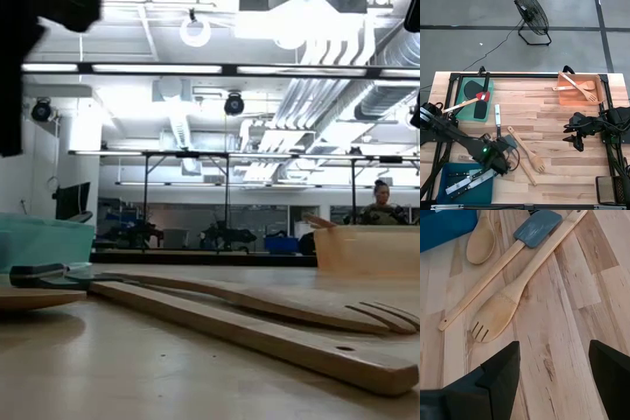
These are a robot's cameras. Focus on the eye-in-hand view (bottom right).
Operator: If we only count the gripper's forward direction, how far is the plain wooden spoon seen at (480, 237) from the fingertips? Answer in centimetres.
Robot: About 32 centimeters
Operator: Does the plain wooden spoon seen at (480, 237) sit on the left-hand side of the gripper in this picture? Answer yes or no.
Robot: Yes
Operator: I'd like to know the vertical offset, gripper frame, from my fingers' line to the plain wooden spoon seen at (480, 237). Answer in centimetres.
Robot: Up: 7 centimeters
